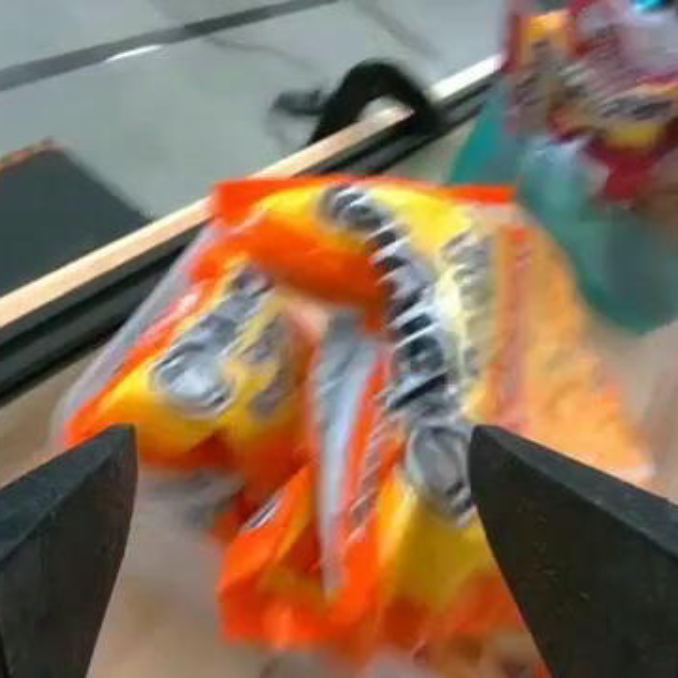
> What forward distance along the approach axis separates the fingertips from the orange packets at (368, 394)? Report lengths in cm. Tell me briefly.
The orange packets at (368, 394): 3.0 cm.
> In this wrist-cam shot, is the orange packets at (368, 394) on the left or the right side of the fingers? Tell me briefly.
Right, judging by the image.
